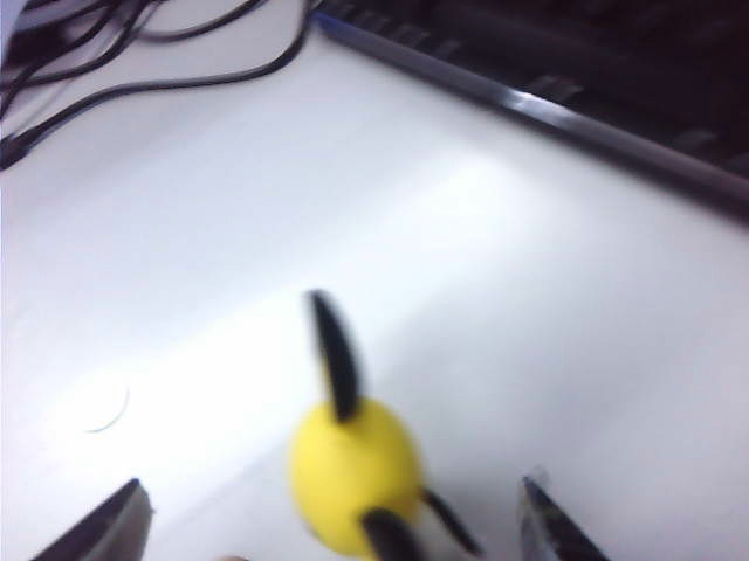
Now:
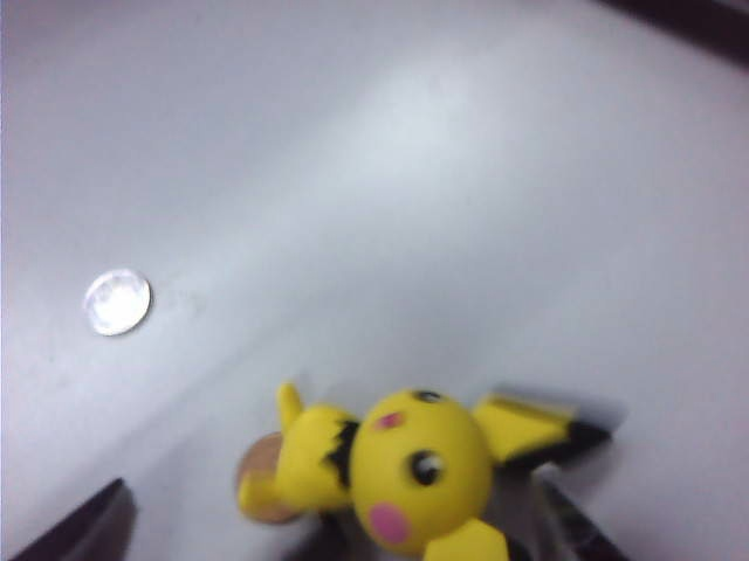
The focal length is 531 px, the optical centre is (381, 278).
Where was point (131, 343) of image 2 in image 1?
[104, 438]
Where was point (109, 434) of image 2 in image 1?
[74, 516]
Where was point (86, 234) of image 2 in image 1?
[89, 341]
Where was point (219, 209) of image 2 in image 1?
[191, 322]
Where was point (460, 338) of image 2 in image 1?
hidden
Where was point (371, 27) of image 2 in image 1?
[341, 159]
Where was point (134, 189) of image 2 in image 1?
[131, 303]
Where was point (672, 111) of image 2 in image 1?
[601, 234]
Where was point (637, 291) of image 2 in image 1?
[540, 415]
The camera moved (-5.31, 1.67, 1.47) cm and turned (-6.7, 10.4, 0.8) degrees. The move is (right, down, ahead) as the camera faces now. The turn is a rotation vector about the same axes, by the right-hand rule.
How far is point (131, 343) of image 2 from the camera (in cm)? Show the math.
Match in image 1: (104, 438)
Lens distortion: small
With the camera's turn undone = (104, 438) rotated by (6.7, -10.4, -0.8) degrees = (-20, 392)
Parallax in x = -20 − 131 = -151 px
Pixels from centre = -20 − 381 = -401 px
Depth = (focal length × move right − pixels from centre × move ahead) ÷ parallax = (531 × (-5.31) − (-401) × 1.47) ÷ (-151) = (-2819.61 − (-589.47)) ÷ (-151) = -2230.14 ÷ (-151) = 14.8 cm
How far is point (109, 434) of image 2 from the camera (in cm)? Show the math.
Match in image 1: (74, 516)
Lens distortion: small
With the camera's turn undone = (74, 516) rotated by (6.7, -10.4, -0.8) degrees = (-48, 476)
Parallax in x = -48 − 109 = -157 px
Pixels from centre = -48 − 381 = -429 px
Depth = (focal length × move right − pixels from centre × move ahead) ÷ parallax = (531 × (-5.31) − (-429) × 1.47) ÷ (-157) = (-2819.61 − (-630.63)) ÷ (-157) = -2188.98 ÷ (-157) = 13.9 cm
